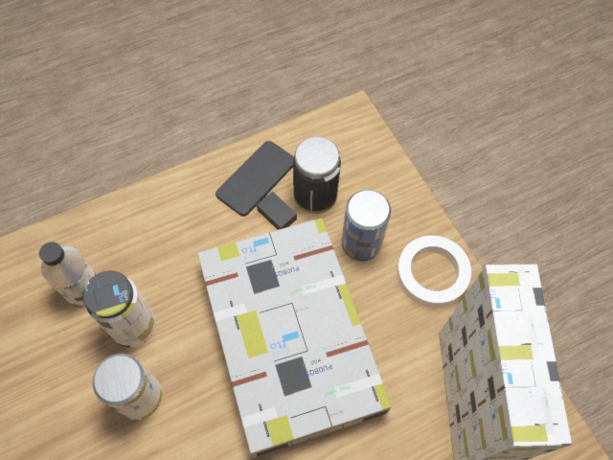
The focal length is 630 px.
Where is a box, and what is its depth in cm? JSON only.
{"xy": [291, 337], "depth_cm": 89.7}
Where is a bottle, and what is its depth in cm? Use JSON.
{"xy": [66, 271], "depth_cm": 86.9}
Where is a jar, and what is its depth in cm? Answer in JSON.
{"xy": [316, 174], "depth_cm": 93.0}
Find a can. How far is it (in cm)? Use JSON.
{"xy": [365, 224], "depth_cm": 89.9}
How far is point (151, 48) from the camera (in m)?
2.13
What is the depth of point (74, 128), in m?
1.99
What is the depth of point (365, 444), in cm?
88.6
